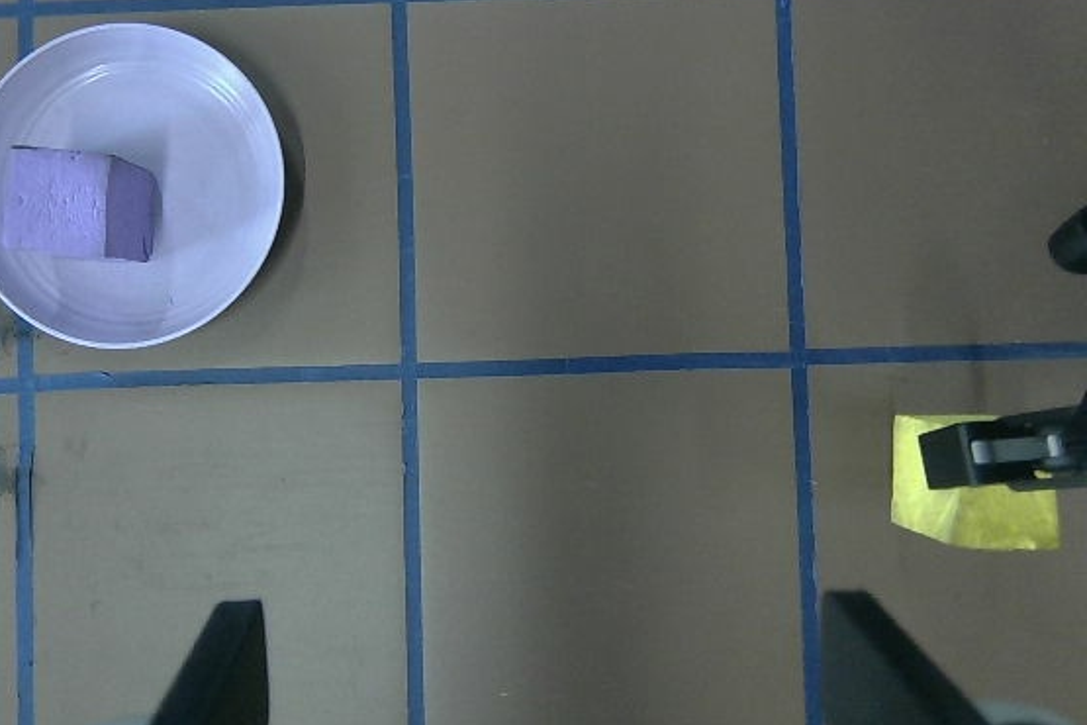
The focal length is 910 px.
Question: If an opening were sized for the plate seen at <136, 93> but the purple block seen at <75, 202> needed to pass through, would it be too wide or too narrow?
Answer: too wide

Question: To slide the plate seen at <136, 93> away from the centre of the photo, which side of it should you push on, right or left?
Answer: right

Question: If the column index for the yellow block seen at <972, 516> were accidentally copied from the purple block seen at <75, 202>, would it be too small or too large, with columns numbered left to right?
Answer: too small

Question: If the purple block seen at <75, 202> gets towed away from the middle of the image, which side goes last, left or right?
Answer: right

Question: Sorting by position in the frame with the lowest in the image listed first, which of the yellow block seen at <972, 516> or the purple block seen at <75, 202> comes first?
Answer: the yellow block

Question: A snug case is made for the purple block seen at <75, 202> and another for the plate seen at <136, 93>. Which case should the gripper reach for to store the purple block seen at <75, 202>, the bigger box or the smaller box?
Answer: the smaller box

